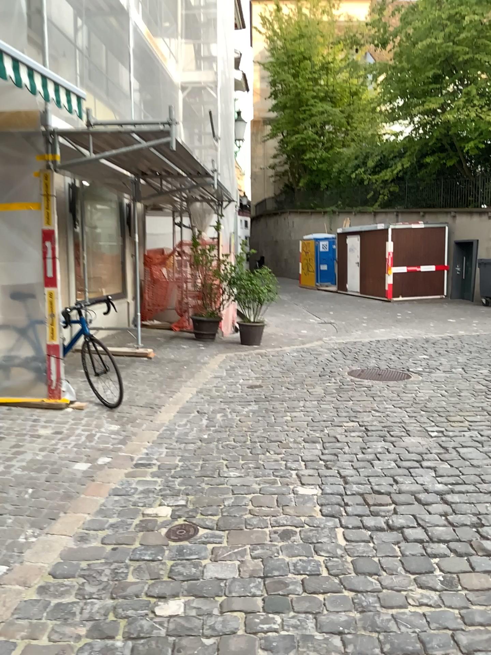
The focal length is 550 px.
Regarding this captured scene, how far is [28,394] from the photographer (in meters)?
4.93

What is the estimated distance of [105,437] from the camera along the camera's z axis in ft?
13.6

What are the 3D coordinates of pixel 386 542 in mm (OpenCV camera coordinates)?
(690, 1072, 2697)

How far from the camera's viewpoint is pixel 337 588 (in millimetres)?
2340

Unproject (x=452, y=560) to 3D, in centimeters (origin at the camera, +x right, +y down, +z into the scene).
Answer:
(95, 109, 253)

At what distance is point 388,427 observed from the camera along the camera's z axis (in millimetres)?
4441

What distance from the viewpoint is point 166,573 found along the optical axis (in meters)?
2.46

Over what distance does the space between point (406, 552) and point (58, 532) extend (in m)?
1.75

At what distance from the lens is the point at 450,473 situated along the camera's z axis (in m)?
3.48

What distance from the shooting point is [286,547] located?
267 centimetres

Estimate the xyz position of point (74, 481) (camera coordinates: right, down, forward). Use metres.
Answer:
(-1.07, 0.97, 3.39)

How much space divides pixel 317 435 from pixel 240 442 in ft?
2.04

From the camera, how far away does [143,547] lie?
268 centimetres

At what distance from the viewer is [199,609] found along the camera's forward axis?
2227 mm

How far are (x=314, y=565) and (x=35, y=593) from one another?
123 cm
